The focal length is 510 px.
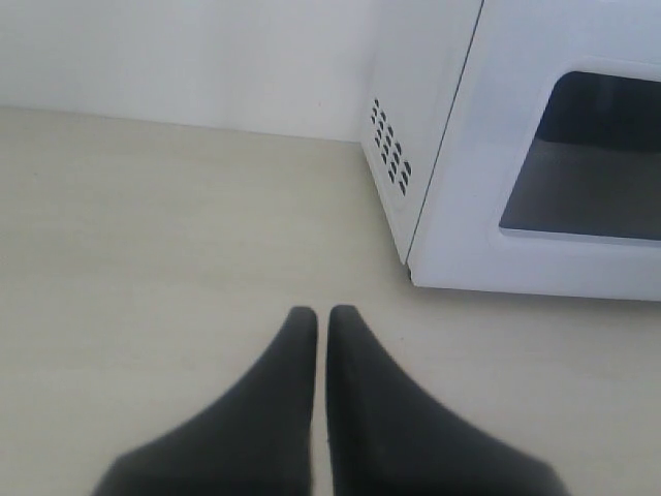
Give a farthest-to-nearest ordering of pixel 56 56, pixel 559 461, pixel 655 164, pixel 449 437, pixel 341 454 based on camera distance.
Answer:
pixel 56 56
pixel 655 164
pixel 559 461
pixel 341 454
pixel 449 437

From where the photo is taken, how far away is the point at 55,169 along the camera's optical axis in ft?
1.766

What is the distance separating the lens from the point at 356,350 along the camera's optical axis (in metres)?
0.093

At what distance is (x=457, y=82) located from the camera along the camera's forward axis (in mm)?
342

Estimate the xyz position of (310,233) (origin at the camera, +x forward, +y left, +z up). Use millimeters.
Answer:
(499, 18, -8)

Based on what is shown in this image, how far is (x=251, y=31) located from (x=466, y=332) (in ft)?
1.353

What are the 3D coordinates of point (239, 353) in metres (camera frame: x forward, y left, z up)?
(0.360, 0.063, -0.091)

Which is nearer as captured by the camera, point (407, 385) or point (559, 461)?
point (407, 385)

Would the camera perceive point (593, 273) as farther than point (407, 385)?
Yes

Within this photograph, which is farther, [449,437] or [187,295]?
[187,295]

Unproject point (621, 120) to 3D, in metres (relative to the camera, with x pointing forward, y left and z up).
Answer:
(0.355, -0.202, 0.072)

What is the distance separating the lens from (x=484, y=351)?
1.290ft

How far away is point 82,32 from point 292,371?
619mm

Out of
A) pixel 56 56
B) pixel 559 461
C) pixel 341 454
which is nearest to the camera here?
pixel 341 454

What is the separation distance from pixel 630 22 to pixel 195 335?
1.155 ft

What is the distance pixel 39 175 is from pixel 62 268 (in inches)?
6.50

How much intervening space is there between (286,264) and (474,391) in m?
0.187

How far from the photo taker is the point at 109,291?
396 mm

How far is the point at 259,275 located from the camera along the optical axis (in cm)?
43.5

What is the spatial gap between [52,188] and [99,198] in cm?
4.9

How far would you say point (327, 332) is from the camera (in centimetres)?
10.7

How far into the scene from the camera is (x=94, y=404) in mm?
313

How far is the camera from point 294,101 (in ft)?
2.127
